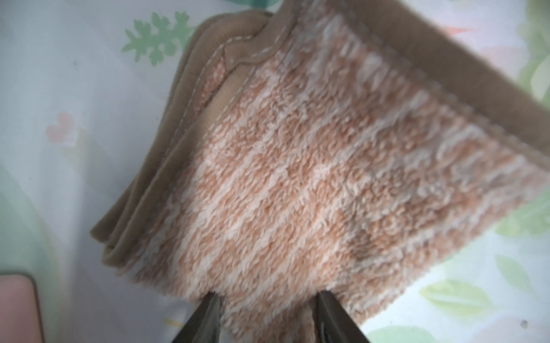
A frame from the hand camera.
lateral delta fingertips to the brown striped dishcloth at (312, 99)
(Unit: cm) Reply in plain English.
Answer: Should be 1.6 centimeters right.
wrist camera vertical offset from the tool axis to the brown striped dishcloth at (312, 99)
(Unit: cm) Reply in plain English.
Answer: It's 8.0 centimeters up.
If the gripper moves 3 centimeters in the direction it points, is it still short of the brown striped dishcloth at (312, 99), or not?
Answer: No
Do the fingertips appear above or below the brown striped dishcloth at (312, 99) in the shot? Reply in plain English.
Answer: The fingertips appear below the brown striped dishcloth at (312, 99) in the shot.
